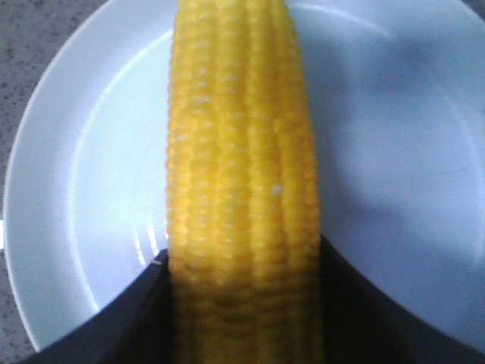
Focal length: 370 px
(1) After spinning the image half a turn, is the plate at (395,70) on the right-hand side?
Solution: no
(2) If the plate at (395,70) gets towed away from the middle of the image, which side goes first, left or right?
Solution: right
